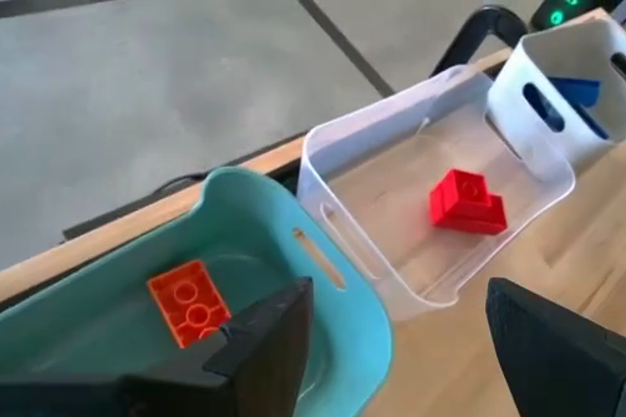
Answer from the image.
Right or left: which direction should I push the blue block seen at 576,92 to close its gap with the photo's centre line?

Left

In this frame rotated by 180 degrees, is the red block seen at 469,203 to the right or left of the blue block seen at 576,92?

Right

